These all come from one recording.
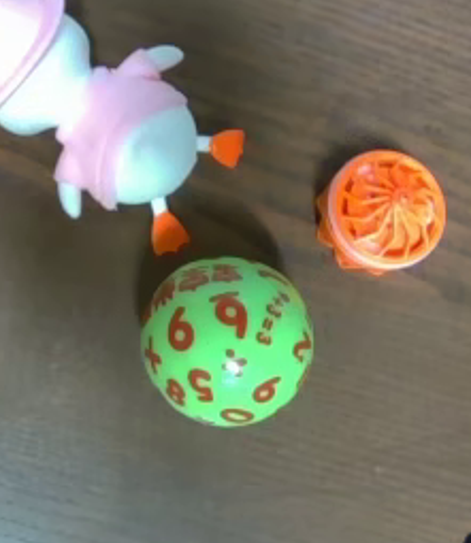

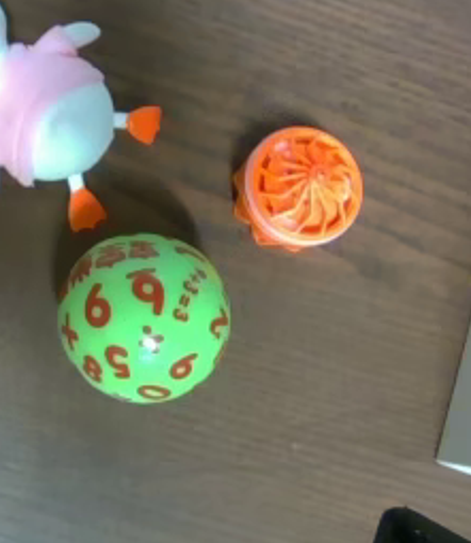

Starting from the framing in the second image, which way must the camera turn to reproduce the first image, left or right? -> left
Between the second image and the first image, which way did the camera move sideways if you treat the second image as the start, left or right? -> left
